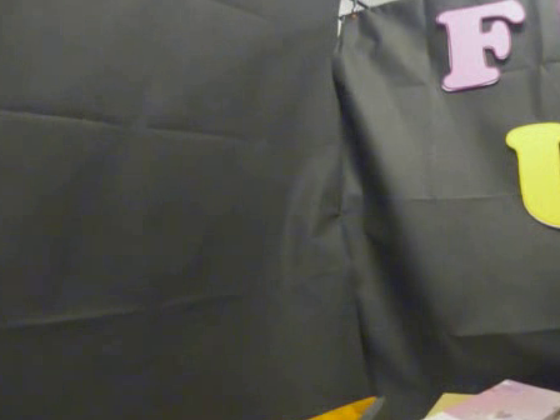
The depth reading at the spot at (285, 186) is 109.4 cm.
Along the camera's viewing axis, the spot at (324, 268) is 108.1 cm out.
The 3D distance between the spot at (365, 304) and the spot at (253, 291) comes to 34.0 cm.
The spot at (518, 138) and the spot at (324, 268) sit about 66.3 cm from each other.
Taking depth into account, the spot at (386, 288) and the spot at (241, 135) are 60.9 cm apart.
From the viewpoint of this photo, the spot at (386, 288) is 108.1 cm away.
